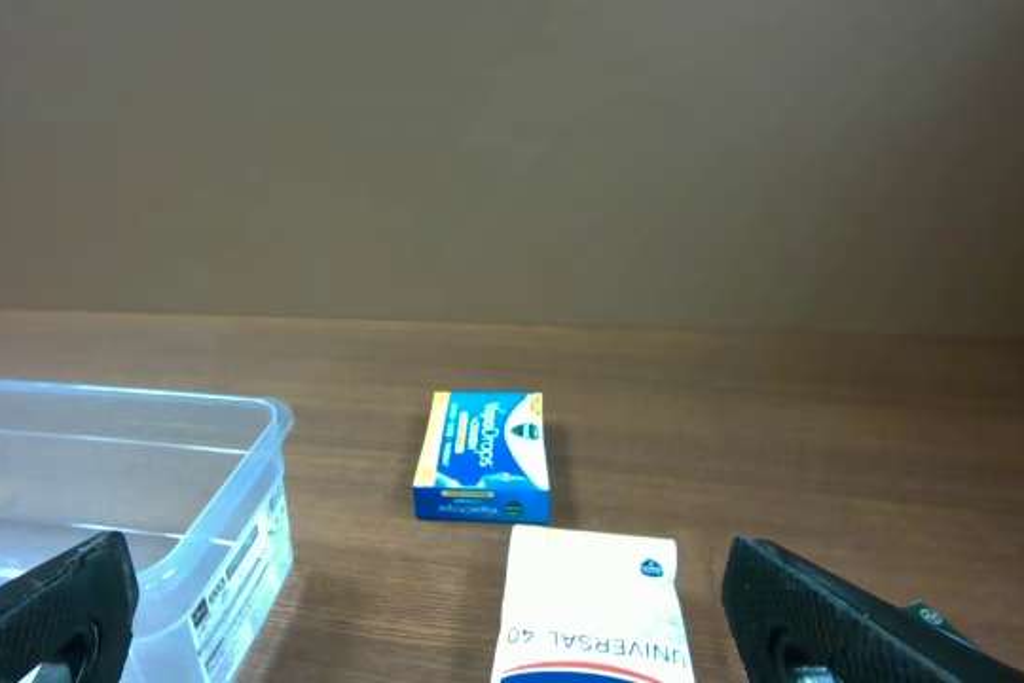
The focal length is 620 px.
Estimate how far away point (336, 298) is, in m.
0.66
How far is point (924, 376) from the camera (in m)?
0.51
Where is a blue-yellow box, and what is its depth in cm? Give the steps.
Position in the image: (482, 463)
Endpoints: (421, 457), (545, 457)
Size in the image = 545 − 421 = 124 px
Physical size ≈ 7.9 cm
Depth = focal length × physical size / size in the image = 620 × 7.9 / 124 = 39.5 cm
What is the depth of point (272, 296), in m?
0.67
